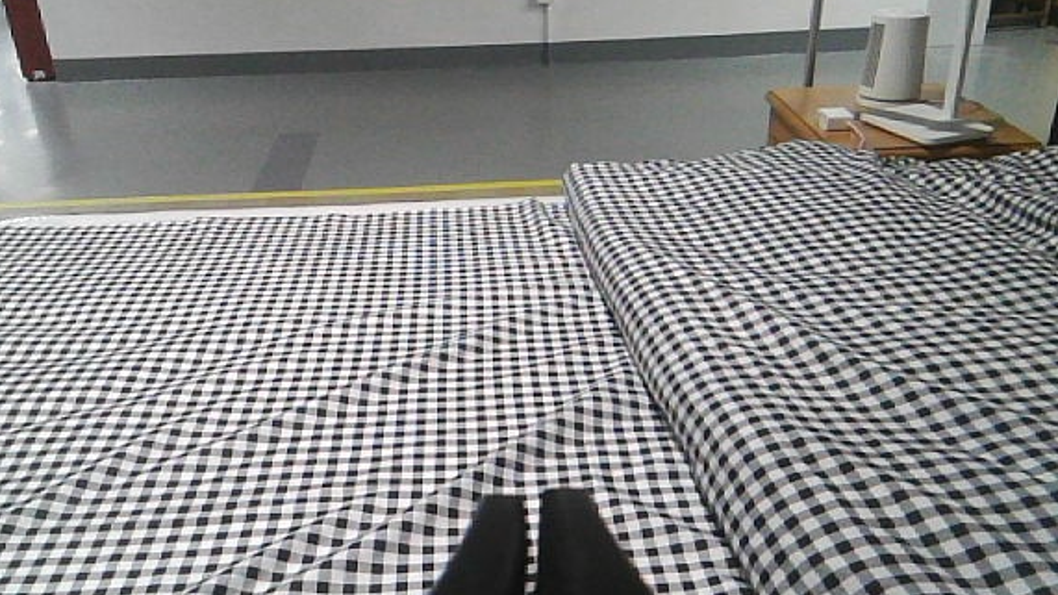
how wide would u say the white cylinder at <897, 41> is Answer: 0.11 meters.
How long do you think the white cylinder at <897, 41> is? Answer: 0.18 meters.
